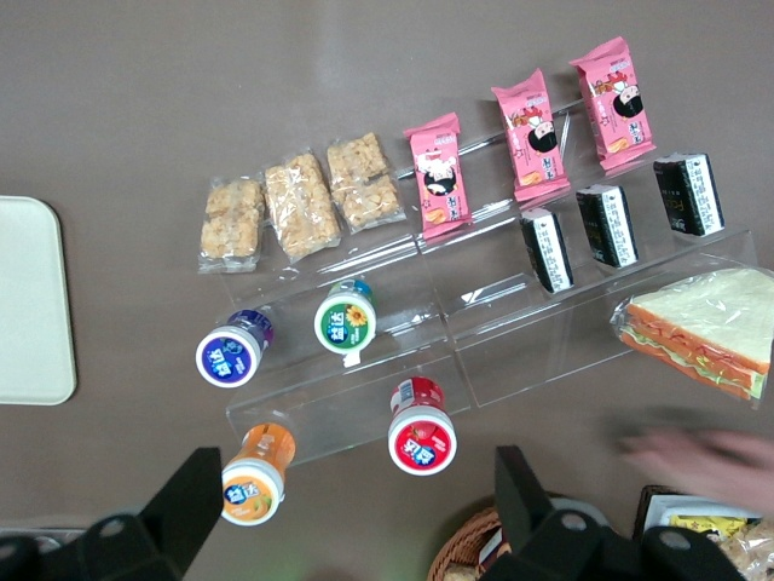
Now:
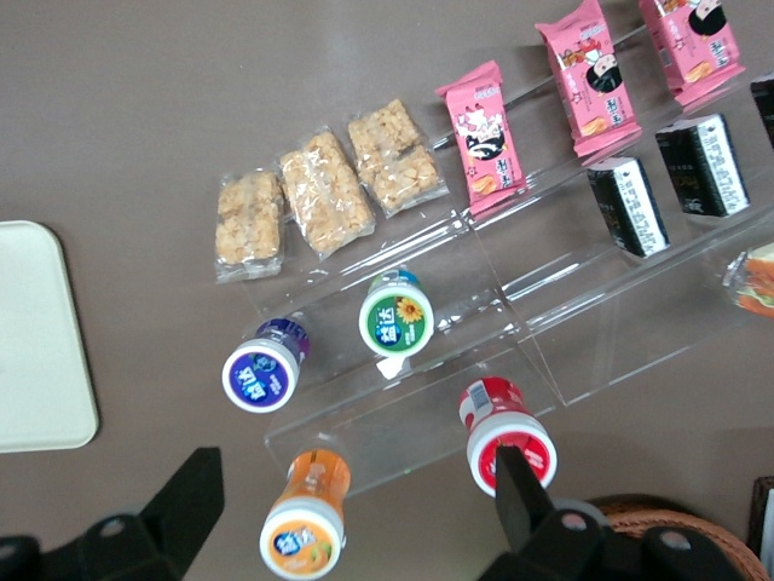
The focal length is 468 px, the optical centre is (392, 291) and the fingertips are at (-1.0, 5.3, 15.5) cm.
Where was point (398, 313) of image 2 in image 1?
[347, 317]
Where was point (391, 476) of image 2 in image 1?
[330, 451]
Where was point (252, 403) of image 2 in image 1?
[218, 379]
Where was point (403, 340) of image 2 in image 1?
[349, 340]
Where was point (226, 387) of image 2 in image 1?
[198, 364]
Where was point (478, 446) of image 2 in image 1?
[396, 429]
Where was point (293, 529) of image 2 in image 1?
[241, 483]
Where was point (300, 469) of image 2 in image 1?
[253, 437]
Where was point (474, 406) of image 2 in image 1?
[401, 399]
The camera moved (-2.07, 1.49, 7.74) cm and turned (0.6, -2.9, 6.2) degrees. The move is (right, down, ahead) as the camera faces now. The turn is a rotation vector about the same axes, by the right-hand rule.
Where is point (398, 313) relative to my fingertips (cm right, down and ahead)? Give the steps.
Match in image 1: (347, 317)
Lens distortion: small
With the camera's turn undone = (347, 317) rotated by (-0.6, 2.9, -6.2) degrees = (374, 325)
Shift in x = 374 - 398 = -24 px
Pixels from centre = 374 - 392 = -18 px
Depth = (focal length · move right - pixels from centre · move ahead) / shift = (468 · (-2.07) - (-18) · 7.74) / (-24) = (-968.76 - (-139.32)) / (-24) = -829.44 / (-24) = 34.6 cm
Right of the camera = (x - centre x) · depth / focal length = (398 - 392) · 34.6 / 468 = 0.4 cm
Down from the camera = (y - centre y) · depth / focal length = (313 - 291) · 34.6 / 468 = 1.6 cm
Offset = (right, down, depth) - fingertips = (0.4, 1.6, 34.6) - (-1.0, 5.3, 15.5) = (1.4, -3.7, 19.1) cm
Would closing now pinch that exact spot? no
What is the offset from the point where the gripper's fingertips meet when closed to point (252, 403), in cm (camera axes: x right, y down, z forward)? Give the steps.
Match in image 1: (218, 379)
Lens distortion: small
With the camera's turn undone = (218, 379) rotated by (-0.6, 2.9, -6.2) degrees = (255, 399)
Shift in y = 399 - 403 = -4 px, too small to triangulate
Depth ≈ 35.5 cm
Right of the camera = (x - centre x) · depth / focal length = (252 - 392) · 35.5 / 468 = -10.6 cm
Down from the camera = (y - centre y) · depth / focal length = (403 - 291) · 35.5 / 468 = 8.5 cm
Offset = (right, down, depth) - fingertips = (-10.6, 8.5, 35.5) - (-1.0, 5.3, 15.5) = (-9.6, 3.2, 20.0) cm
Would closing now pinch that exact spot? no
